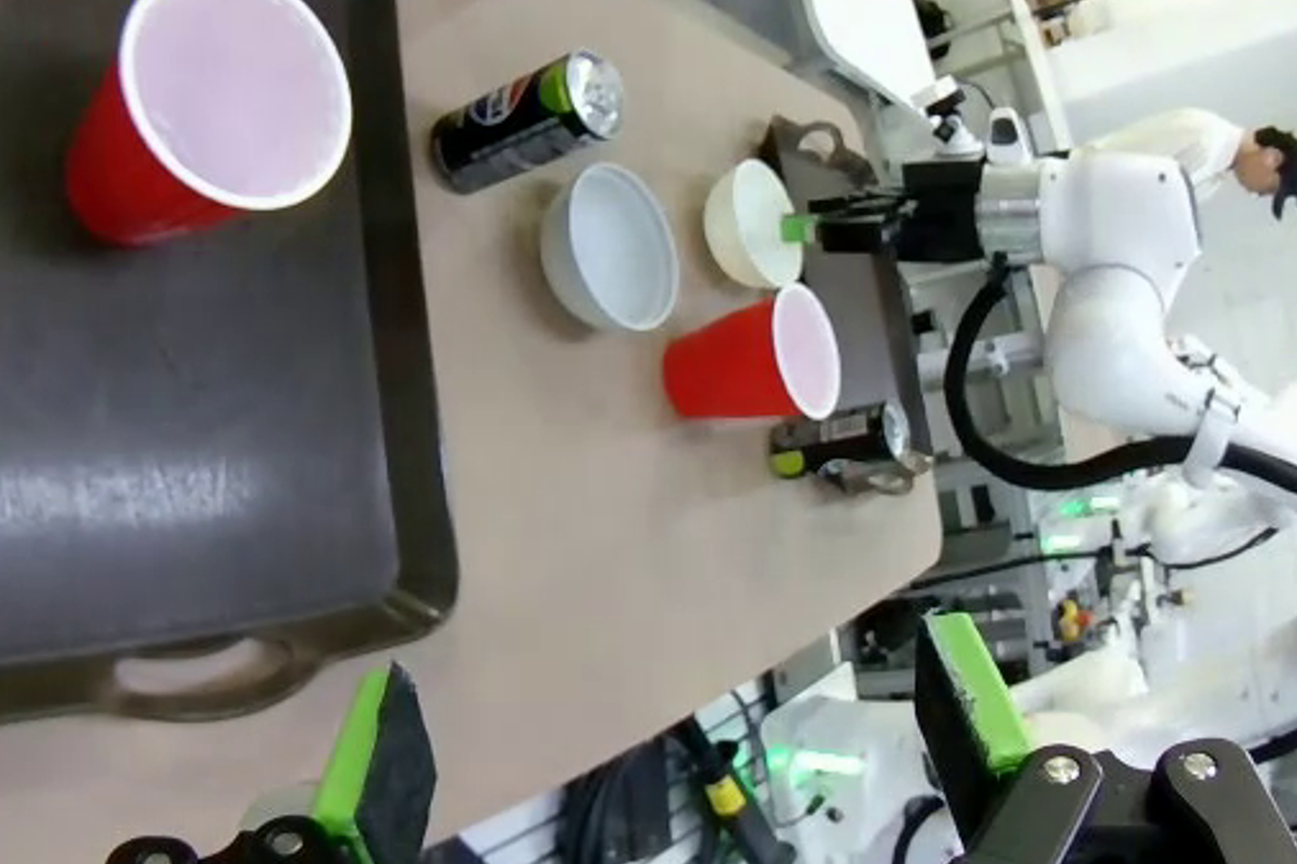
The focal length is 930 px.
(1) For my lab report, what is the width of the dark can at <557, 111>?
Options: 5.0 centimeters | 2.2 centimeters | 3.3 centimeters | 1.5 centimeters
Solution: 5.0 centimeters
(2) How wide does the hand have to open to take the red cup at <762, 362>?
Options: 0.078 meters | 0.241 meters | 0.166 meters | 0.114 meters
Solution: 0.078 meters
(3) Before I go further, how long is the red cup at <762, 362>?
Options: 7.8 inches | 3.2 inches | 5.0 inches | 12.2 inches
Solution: 5.0 inches
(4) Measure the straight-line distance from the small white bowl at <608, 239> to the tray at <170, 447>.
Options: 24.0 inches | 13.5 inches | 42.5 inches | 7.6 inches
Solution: 13.5 inches
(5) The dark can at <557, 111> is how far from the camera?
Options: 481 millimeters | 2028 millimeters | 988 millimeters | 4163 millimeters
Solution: 481 millimeters
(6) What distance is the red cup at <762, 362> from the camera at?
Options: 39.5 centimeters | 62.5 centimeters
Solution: 62.5 centimeters
